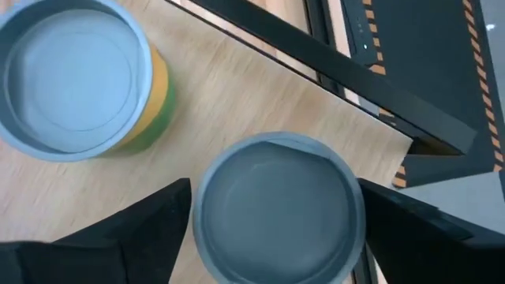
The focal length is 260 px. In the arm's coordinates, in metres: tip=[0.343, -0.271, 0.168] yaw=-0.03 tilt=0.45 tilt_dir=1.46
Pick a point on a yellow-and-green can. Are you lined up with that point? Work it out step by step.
Yellow-and-green can: pixel (70, 75)
Going straight down, the gripper lands at: (276, 187)
Gap right in the picture ≈ -0.084 m
Gap up in the picture ≈ 0.045 m
Picture right, in the arm's axes = (cos(yaw), sin(yaw)) = (cos(-0.03), sin(-0.03)) = (1.000, -0.030)
Picture up, in the arm's axes = (-sin(yaw), cos(yaw)) = (0.030, 1.000)
Move = gap right · picture right + gap up · picture up = -0.084 · (1.000, -0.030) + 0.045 · (0.030, 1.000) = (-0.083, 0.048) m
Goal = tip + move = (0.343, -0.271) + (-0.083, 0.048) = (0.260, -0.223) m
Length of the move = √((-0.083)² + 0.048²) = 0.096 m
Lined up (within 0.02 m)? 0.096 ≥ 0.02, so no
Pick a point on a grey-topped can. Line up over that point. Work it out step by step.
Grey-topped can: pixel (278, 207)
Going straight down, the gripper lands at: (276, 187)
Gap right in the picture ≈ -0.001 m
Gap up in the picture ≈ -0.007 m
Picture right, in the arm's axes = (cos(yaw), sin(yaw)) = (cos(-0.03), sin(-0.03)) = (1.000, -0.030)
Picture up, in the arm's axes = (-sin(yaw), cos(yaw)) = (0.030, 1.000)
Move = gap right · picture right + gap up · picture up = -0.001 · (1.000, -0.030) + (-0.007) · (0.030, 1.000) = (-0.001, -0.007) m
Goal = tip + move = (0.343, -0.271) + (-0.001, -0.007) = (0.342, -0.278) m
Length of the move = √((-0.001)² + (-0.007)²) = 0.007 m
Lined up already (within 0.02 m)? 0.007 < 0.02, so yes
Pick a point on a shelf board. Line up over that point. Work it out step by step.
Shelf board: pixel (237, 87)
Going straight down, the gripper lands at: (276, 187)
Gap right in the picture ≈ -0.018 m
Gap up in the picture ≈ 0.050 m
Picture right, in the arm's axes = (cos(yaw), sin(yaw)) = (cos(-0.03), sin(-0.03)) = (1.000, -0.030)
Picture up, in the arm's axes = (-sin(yaw), cos(yaw)) = (0.030, 1.000)
Move = gap right · picture right + gap up · picture up = -0.018 · (1.000, -0.030) + 0.050 · (0.030, 1.000) = (-0.016, 0.051) m
Goal = tip + move = (0.343, -0.271) + (-0.016, 0.051) = (0.327, -0.220) m
Length of the move = √((-0.016)² + 0.051²) = 0.053 m
Lined up already (within 0.02 m)? 0.053 ≥ 0.02, so no
